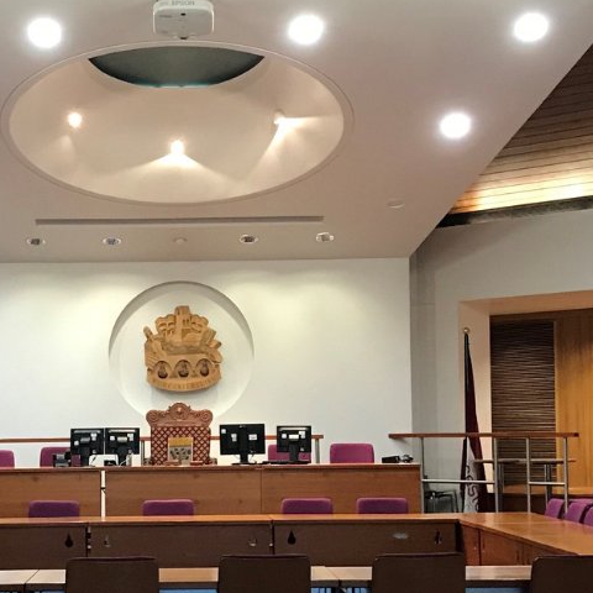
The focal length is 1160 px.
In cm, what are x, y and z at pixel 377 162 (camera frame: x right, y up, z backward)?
(74, 125, -1103)

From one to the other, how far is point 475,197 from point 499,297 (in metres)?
1.33

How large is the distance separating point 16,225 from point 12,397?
2563 millimetres

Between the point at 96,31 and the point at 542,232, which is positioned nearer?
the point at 96,31

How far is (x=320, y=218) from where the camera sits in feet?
42.6

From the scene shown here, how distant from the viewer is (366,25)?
7992 millimetres

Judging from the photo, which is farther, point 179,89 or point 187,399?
point 187,399

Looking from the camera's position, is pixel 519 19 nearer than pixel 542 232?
Yes

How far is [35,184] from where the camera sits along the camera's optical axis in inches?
447

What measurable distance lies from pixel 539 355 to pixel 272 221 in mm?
5402

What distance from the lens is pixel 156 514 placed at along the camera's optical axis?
9.41 metres

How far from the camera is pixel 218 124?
1230 cm

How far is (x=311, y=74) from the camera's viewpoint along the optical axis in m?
8.96

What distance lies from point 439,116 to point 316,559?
382 centimetres

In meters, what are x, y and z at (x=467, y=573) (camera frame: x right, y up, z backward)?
(0.85, -1.39, -5.80)

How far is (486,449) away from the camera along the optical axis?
1548cm

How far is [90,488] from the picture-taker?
11.0 meters

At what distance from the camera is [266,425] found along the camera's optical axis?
47.9 feet

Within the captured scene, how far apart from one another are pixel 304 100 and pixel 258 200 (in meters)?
1.33

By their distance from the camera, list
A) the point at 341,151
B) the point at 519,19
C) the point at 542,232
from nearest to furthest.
the point at 519,19
the point at 341,151
the point at 542,232

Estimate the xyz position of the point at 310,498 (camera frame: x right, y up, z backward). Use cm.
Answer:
(13, -187, -1068)

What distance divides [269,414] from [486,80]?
6509 millimetres

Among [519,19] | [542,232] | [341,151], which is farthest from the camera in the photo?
[542,232]
